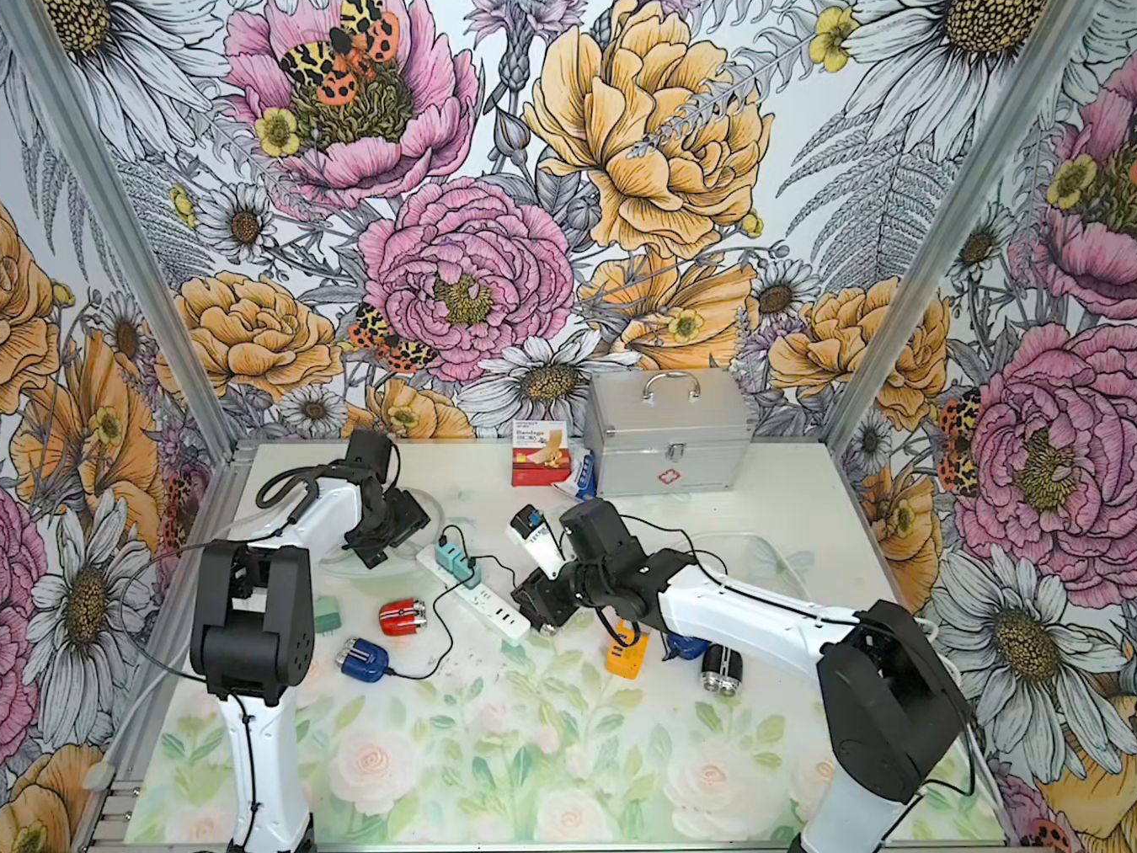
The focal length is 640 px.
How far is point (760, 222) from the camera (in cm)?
94.9
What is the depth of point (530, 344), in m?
1.11
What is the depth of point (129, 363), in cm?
96.2
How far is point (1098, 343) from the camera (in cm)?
72.3
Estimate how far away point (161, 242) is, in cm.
95.6
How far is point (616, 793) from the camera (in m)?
0.83
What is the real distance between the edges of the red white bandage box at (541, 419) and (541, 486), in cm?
14.0
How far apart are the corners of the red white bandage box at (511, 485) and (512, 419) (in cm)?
13.8
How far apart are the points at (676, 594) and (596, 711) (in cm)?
35.0
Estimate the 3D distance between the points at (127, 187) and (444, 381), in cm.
54.8
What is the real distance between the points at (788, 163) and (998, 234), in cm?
29.6
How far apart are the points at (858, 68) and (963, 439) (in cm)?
52.2
